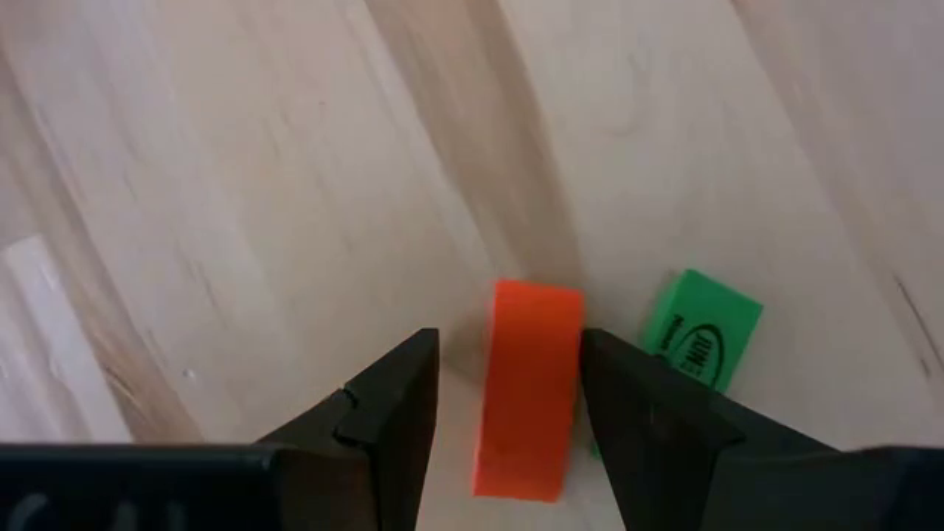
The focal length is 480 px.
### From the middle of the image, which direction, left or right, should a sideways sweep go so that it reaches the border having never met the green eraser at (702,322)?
left

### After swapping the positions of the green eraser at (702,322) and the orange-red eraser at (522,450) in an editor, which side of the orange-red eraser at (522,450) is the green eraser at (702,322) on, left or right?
left

